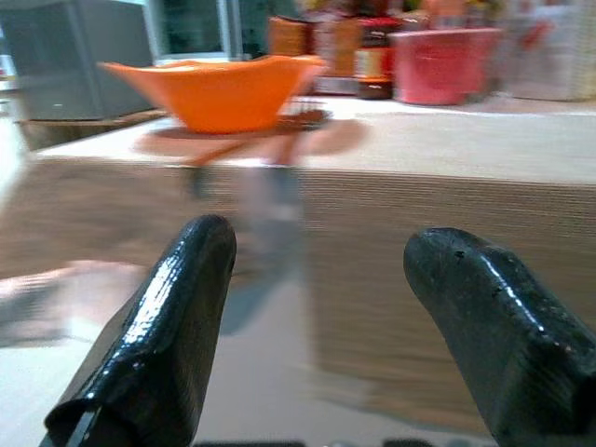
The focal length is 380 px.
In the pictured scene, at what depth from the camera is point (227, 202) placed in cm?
24.8

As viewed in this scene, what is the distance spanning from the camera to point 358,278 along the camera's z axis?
0.810 feet

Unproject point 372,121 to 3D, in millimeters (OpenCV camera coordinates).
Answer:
(75, -96, 372)

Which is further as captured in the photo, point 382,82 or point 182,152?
point 382,82

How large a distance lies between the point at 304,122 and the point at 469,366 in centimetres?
30.8

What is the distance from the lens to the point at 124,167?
0.880ft

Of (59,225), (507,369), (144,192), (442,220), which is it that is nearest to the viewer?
(507,369)

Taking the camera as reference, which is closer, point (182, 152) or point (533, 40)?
point (182, 152)

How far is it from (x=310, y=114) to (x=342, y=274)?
186mm

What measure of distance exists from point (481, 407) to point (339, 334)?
21.4cm

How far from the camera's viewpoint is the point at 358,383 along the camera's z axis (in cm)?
30.8

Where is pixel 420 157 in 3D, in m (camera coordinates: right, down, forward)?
(0.078, -0.038, 0.237)

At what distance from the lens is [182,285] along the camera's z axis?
2.59 inches

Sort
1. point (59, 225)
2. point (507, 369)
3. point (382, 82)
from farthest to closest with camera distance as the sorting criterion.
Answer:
point (382, 82) → point (59, 225) → point (507, 369)

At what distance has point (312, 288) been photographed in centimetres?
26.9

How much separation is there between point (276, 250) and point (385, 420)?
0.596ft

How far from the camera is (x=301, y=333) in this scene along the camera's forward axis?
0.309 meters

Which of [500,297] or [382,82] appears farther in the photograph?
[382,82]

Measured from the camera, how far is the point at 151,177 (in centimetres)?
26.1

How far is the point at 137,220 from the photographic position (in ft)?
0.921

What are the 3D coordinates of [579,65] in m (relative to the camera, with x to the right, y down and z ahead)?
(0.333, -0.180, 0.443)

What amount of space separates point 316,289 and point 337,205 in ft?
0.233

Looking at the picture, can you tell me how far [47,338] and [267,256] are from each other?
218 mm
